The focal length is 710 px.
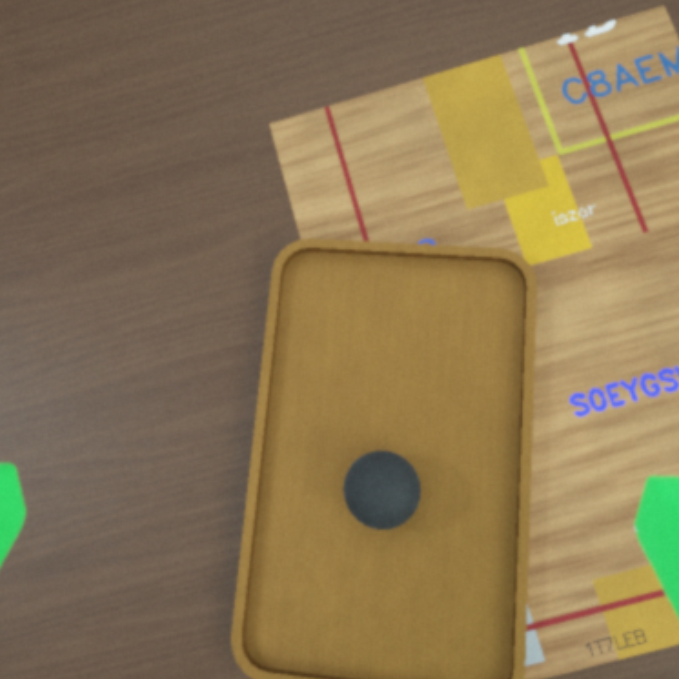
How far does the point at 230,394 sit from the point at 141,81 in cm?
21.5

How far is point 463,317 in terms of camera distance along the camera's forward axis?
0.400 m

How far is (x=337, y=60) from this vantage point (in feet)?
1.454

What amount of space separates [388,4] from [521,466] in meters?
0.297

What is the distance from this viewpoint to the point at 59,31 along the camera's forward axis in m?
0.466

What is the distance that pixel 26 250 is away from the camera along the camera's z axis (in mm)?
437

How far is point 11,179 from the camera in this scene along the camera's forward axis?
0.448 meters

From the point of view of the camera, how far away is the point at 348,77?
44.0 centimetres

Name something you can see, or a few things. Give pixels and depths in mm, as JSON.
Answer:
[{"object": "tray", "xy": [425, 397], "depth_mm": 393}, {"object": "ball", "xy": [381, 490], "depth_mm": 347}]

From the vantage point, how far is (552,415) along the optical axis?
38.8 cm

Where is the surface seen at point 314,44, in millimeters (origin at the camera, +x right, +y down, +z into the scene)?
(-17, -189, 447)

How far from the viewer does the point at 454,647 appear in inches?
14.47

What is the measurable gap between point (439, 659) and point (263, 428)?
150 millimetres

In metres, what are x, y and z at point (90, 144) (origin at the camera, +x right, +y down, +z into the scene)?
(-0.161, -0.125, 0.448)

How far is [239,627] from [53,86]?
35.6 centimetres
